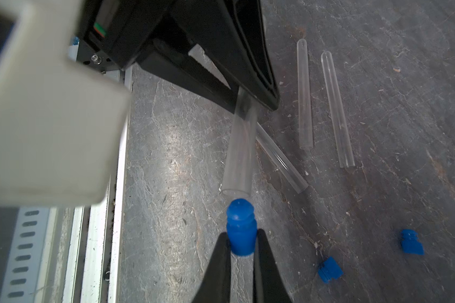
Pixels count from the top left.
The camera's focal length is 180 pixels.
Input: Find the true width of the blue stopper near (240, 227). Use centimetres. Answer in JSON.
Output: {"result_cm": 1.5}
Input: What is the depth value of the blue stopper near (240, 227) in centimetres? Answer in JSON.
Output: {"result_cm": 8.4}
